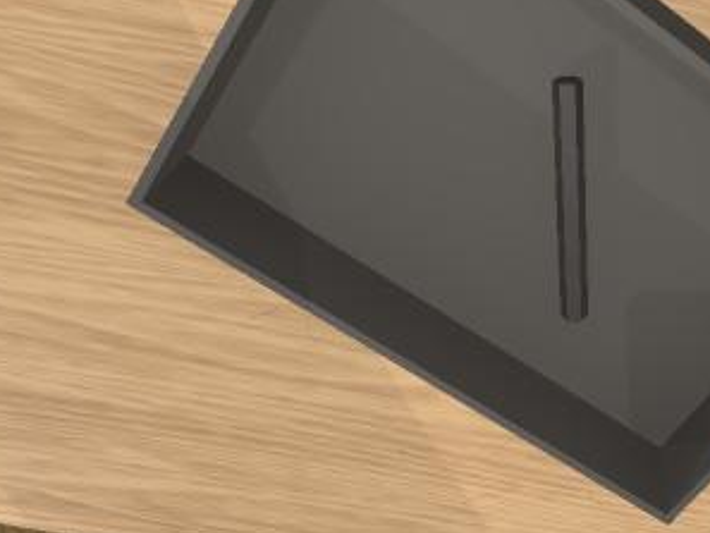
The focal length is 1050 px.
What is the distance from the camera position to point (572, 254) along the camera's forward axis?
0.311 meters

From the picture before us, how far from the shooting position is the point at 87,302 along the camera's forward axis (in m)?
0.363

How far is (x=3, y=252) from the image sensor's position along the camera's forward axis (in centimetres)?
36.0

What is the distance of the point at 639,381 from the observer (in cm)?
33.3

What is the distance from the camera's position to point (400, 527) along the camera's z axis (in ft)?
1.248

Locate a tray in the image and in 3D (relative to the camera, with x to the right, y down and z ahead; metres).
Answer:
[448, 187], at (0.028, -0.023, 0.318)

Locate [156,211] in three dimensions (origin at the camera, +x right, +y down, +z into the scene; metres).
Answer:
(-0.050, -0.014, 0.298)

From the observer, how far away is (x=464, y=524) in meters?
0.375

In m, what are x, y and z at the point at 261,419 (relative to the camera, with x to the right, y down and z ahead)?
(-0.030, 0.052, 0.371)

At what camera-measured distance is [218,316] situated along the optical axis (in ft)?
1.168

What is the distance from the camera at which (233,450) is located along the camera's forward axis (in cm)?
37.8
